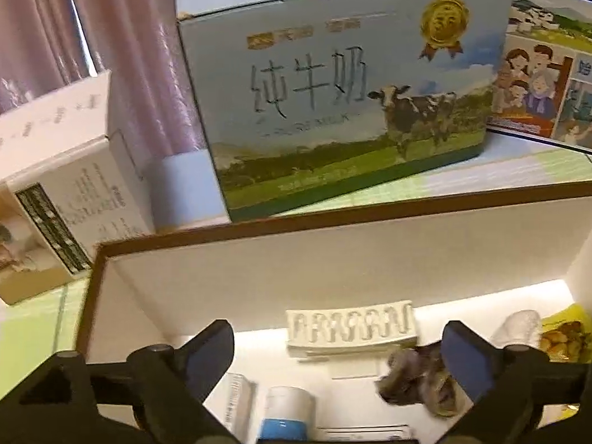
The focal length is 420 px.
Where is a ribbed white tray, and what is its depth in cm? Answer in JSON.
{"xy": [353, 327], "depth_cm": 26.3}
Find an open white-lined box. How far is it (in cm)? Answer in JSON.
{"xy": [350, 251], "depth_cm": 25.2}
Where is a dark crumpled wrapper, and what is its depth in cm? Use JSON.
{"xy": [417, 383], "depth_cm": 24.1}
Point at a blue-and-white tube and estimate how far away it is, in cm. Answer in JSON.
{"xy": [289, 414], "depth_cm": 24.1}
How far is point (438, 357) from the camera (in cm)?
24.4
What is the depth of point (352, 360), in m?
0.284
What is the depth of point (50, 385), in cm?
7.3
